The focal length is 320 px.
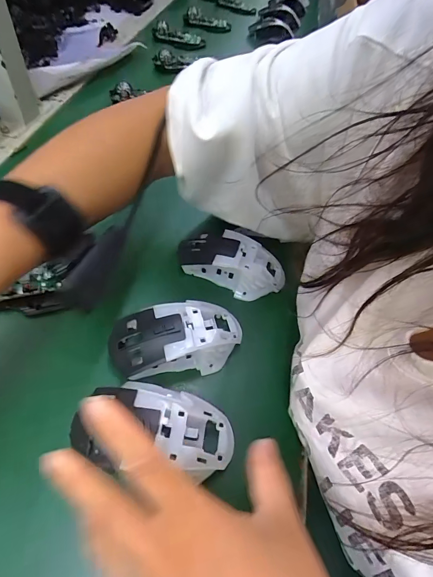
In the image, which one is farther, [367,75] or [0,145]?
[0,145]

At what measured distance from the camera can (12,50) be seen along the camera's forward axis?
15.70 inches

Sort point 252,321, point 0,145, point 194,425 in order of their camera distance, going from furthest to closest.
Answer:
point 0,145, point 252,321, point 194,425

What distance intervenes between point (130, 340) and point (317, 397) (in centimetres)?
15.2

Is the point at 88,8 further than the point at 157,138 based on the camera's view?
Yes

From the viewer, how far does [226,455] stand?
23.9 centimetres

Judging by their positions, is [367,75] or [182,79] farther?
[182,79]

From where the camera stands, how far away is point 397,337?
6.05 inches

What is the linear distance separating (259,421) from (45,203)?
0.835ft

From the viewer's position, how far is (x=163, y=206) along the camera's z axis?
1.214 ft

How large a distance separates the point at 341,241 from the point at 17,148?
43.2 centimetres

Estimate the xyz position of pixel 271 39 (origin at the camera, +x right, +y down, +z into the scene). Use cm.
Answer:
(13.5, -61.6, 80.0)

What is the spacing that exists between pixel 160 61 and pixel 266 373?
628mm

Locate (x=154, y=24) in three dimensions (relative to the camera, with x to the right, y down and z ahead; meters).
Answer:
(-0.140, -0.599, 0.734)

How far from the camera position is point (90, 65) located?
546mm

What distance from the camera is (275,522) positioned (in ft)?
0.503

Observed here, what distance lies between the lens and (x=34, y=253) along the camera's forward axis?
0.203 m

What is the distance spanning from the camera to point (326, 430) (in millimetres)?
203

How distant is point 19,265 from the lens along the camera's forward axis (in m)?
0.197

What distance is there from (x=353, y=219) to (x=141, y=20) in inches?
34.27

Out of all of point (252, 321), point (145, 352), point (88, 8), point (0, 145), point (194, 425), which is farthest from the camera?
point (88, 8)

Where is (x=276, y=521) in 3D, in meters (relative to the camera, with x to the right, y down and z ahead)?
(0.028, 0.111, 0.153)

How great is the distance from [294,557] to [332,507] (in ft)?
0.273
